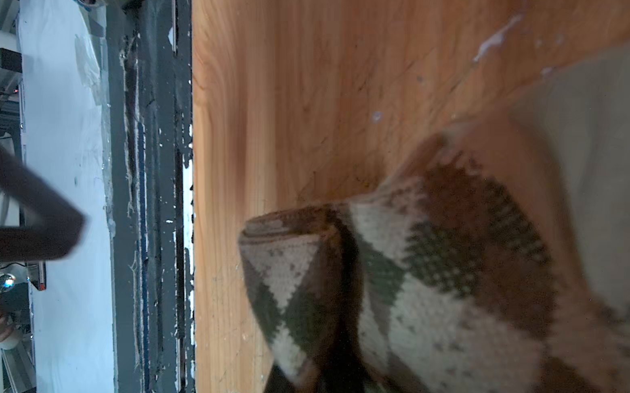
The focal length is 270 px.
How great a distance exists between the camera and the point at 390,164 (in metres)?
0.09

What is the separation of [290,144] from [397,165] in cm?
4.5

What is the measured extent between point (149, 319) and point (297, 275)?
0.600 feet

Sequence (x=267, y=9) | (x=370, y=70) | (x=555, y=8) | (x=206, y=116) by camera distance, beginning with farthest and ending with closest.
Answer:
(x=206, y=116) > (x=267, y=9) > (x=370, y=70) > (x=555, y=8)

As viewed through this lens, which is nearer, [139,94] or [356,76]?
[356,76]

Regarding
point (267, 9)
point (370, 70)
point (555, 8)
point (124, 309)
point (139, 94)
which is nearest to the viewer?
point (555, 8)

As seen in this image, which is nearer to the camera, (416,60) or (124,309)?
(416,60)

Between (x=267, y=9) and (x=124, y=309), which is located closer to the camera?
(x=267, y=9)

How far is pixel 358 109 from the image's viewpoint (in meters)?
0.10

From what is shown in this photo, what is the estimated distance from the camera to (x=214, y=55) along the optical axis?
0.14 metres

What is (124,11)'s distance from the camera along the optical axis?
0.20 m

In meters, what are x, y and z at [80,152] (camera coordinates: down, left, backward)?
(-0.042, 0.236, -0.266)

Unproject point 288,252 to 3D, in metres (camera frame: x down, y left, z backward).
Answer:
(0.014, 0.007, -0.074)

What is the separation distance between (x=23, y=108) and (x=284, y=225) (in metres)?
0.60

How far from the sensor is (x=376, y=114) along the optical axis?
0.09 metres

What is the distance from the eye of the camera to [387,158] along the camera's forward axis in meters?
0.09

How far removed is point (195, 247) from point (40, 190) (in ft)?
0.25

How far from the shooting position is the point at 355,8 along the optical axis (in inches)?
3.75

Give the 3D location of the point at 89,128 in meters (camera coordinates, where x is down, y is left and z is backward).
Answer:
(-0.059, 0.210, -0.247)

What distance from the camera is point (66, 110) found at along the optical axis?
292mm

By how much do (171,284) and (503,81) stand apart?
7.76 inches

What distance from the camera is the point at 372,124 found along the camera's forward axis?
93mm

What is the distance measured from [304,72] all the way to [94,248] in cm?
27.0
